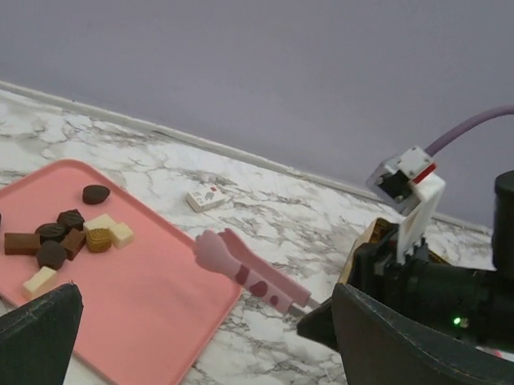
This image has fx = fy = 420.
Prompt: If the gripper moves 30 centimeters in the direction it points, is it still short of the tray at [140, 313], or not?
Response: No

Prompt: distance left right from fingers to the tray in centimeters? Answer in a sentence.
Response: The left/right displacement of the tray relative to the tool tip is 8.8 centimeters left.

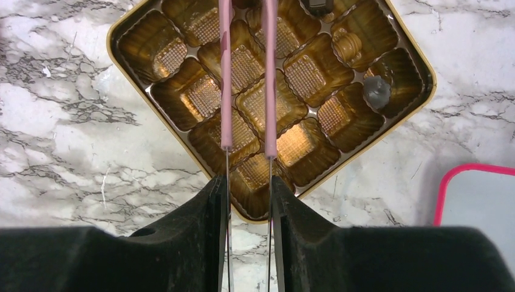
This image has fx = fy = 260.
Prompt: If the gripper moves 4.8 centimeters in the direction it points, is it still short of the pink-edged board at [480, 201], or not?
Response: No

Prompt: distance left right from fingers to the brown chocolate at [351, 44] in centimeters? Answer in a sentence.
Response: The left/right displacement of the brown chocolate at [351, 44] relative to the tool tip is 8.2 centimeters right.

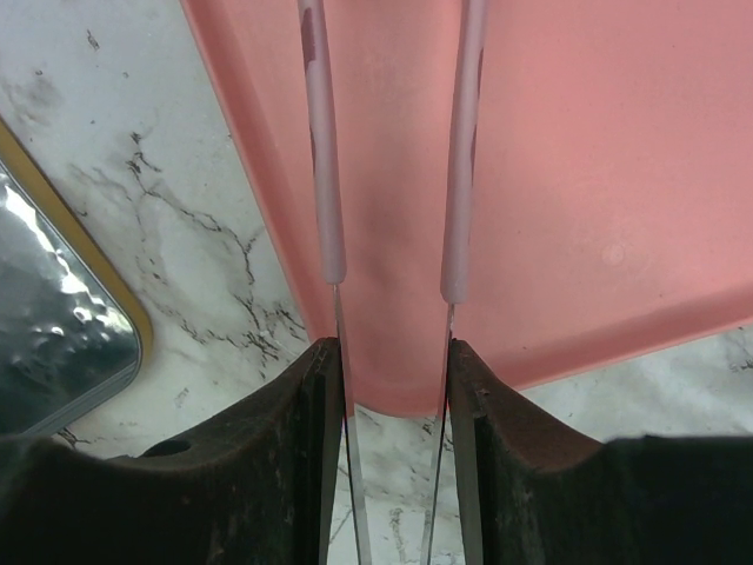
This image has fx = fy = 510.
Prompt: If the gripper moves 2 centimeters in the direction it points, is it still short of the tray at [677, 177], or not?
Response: Yes

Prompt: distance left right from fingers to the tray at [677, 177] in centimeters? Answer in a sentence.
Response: The left/right displacement of the tray at [677, 177] relative to the tool tip is 9.6 centimeters right.

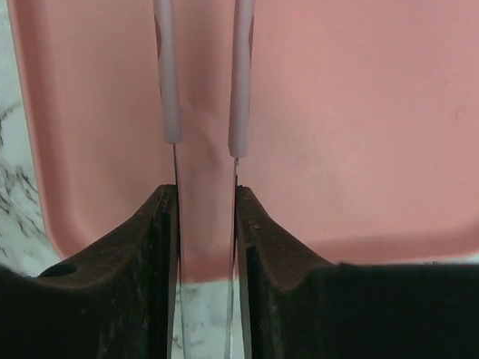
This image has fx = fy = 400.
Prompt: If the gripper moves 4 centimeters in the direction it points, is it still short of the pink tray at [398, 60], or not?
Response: Yes

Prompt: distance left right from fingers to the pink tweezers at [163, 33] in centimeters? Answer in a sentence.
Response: The left/right displacement of the pink tweezers at [163, 33] relative to the tool tip is 1.7 centimeters left.

